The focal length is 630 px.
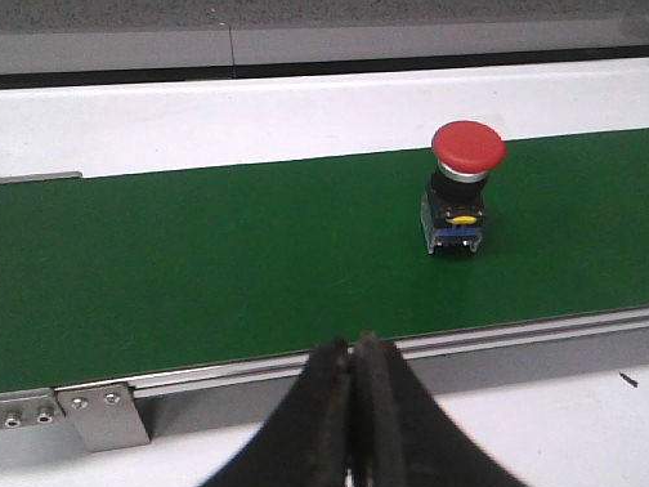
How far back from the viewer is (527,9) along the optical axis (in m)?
0.565

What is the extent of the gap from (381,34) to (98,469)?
0.427 metres

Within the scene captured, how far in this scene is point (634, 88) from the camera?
0.598 meters

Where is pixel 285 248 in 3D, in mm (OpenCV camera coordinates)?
(-23, 3, 374)

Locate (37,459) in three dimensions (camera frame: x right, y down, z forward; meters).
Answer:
(-0.158, 0.119, 0.361)

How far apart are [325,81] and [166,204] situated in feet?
0.840

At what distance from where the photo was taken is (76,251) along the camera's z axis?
0.371 m

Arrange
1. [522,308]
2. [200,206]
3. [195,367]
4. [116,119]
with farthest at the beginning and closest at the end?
[116,119], [200,206], [522,308], [195,367]

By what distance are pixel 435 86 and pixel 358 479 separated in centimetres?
53.5

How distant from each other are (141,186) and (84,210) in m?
0.037

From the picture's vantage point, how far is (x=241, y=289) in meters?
0.354

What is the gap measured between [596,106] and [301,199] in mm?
336

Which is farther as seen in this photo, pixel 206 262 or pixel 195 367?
pixel 206 262

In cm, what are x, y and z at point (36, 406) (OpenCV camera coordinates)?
(-13.8, 7.8, 31.3)

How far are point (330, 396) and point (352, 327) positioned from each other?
24.4 cm

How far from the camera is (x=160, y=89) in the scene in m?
0.583

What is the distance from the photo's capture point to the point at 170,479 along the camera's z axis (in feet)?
1.161

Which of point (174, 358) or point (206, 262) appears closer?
point (174, 358)

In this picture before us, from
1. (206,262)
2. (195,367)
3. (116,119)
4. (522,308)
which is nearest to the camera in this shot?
(195,367)

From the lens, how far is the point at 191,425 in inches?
14.75

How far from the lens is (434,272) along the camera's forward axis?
36.1 centimetres

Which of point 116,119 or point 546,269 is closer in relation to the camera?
point 546,269

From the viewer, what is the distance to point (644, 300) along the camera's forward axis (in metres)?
0.348
